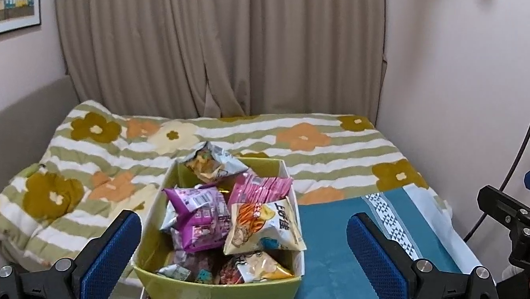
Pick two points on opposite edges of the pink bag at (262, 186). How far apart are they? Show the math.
Actual size ≈ 12.5 cm
Opposite edges: (231, 192), (292, 182)
Size in the image = √((292 - 231)² + (192 - 182)²) = 62 px
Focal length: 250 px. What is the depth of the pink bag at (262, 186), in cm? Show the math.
Depth = focal length · actual size / size in the image = 250 · 12.5 / 62 = 50.4 cm
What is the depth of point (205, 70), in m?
1.47
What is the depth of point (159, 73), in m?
1.48
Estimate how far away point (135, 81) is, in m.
1.49
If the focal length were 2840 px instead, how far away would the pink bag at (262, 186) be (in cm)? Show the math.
Depth = focal length · actual size / size in the image = 2840 · 12.5 / 62 = 572.6 cm
